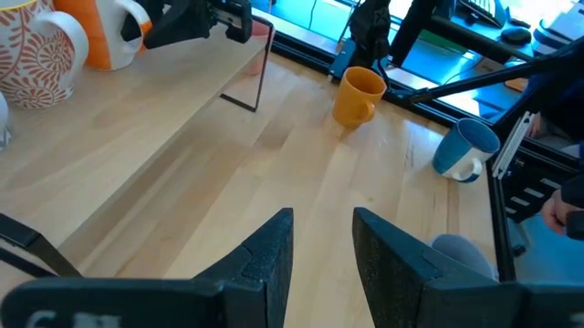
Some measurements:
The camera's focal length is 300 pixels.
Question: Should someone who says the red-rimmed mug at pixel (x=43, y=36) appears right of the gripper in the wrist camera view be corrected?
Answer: Yes.

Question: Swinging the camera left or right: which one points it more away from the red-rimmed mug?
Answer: Right.

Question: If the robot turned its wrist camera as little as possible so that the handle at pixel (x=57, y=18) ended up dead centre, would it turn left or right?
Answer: Left.

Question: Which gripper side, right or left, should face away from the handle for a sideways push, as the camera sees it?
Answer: Right.

